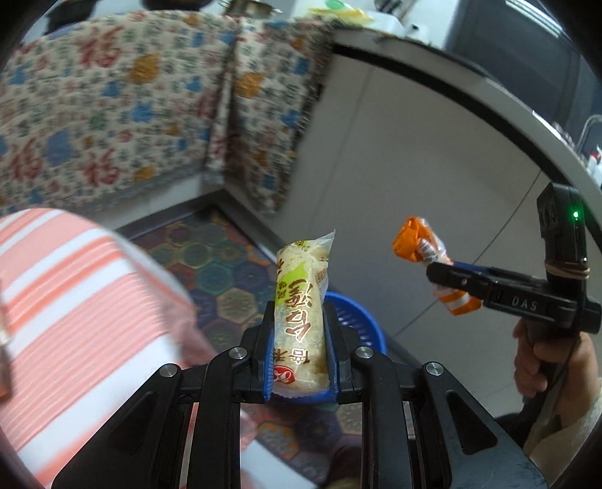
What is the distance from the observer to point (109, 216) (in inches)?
24.60

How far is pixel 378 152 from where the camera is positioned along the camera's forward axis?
52.6 cm

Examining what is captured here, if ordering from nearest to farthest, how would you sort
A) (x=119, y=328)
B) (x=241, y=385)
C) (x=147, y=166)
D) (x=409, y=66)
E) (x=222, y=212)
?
(x=241, y=385), (x=119, y=328), (x=409, y=66), (x=147, y=166), (x=222, y=212)

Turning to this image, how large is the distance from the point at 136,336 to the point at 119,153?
0.65 meters

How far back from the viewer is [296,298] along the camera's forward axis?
11.1 centimetres

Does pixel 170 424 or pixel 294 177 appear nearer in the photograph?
pixel 170 424

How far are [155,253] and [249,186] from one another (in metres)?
0.47

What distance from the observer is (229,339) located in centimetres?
68.0

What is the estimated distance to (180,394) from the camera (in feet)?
0.20

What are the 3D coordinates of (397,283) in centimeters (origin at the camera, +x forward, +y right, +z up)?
(63.0, 28.0, -9.7)

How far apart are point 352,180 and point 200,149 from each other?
1.884ft

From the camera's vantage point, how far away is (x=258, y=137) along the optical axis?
67.0 cm

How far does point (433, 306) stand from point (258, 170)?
0.69 m

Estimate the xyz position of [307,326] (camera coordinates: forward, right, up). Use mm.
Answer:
(102, 4, -34)

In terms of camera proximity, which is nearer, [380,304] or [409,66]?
[409,66]

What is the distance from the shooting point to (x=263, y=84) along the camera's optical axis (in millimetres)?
570

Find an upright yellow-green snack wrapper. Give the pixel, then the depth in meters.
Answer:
[301, 304], 0.109 meters

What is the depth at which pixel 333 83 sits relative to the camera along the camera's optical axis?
509 mm
